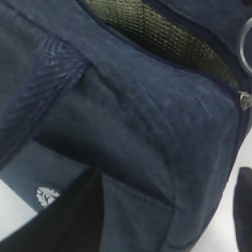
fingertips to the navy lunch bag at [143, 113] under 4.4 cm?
Yes
